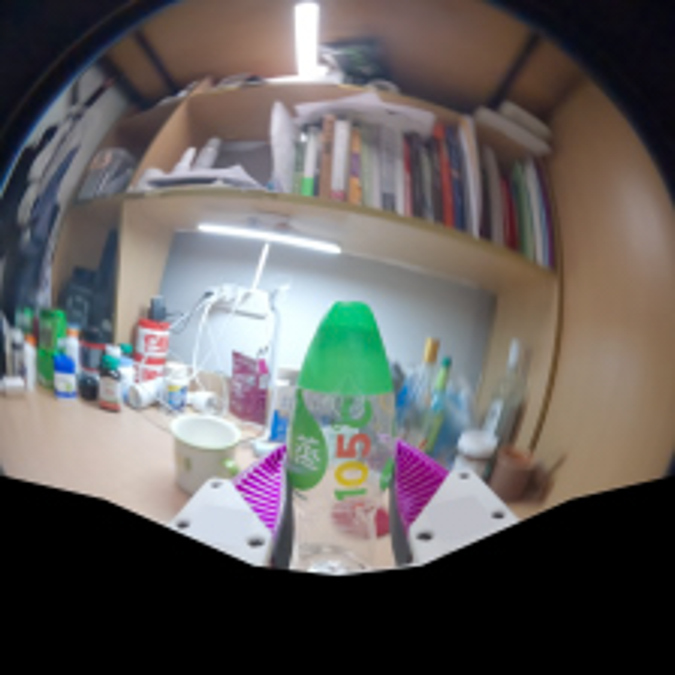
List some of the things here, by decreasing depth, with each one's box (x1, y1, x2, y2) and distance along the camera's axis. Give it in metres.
1. purple package: [229, 353, 265, 425]; 0.562 m
2. clear glass bottle: [482, 341, 524, 446]; 0.467 m
3. book: [380, 127, 398, 211]; 0.439 m
4. book: [446, 127, 467, 232]; 0.414 m
5. book: [331, 118, 350, 202]; 0.411 m
6. book: [482, 145, 506, 244]; 0.409 m
7. white lidded jar: [452, 431, 497, 479]; 0.394 m
8. book: [458, 115, 482, 238]; 0.383 m
9. brown cup: [488, 446, 542, 500]; 0.332 m
10. white enamel mug: [172, 416, 241, 494]; 0.270 m

